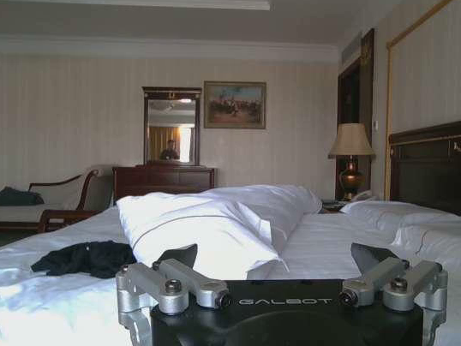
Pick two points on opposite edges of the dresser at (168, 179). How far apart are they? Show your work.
Real span ≈ 113.4 cm
Edge pixels: (114, 184), (215, 175)
Span in the image = sqrt((215 - 114)^2 + (184 - 175)^2) = 101 px
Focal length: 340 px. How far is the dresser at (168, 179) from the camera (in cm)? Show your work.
Distance = focal length * real span / span in the image = 340 * 113.4 / 101 = 381.7 cm
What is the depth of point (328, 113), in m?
4.34
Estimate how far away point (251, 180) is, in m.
4.33
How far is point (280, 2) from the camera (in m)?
3.21
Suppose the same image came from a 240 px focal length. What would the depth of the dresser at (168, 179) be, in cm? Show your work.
Distance = focal length * real span / span in the image = 240 * 113.4 / 101 = 269.5 cm
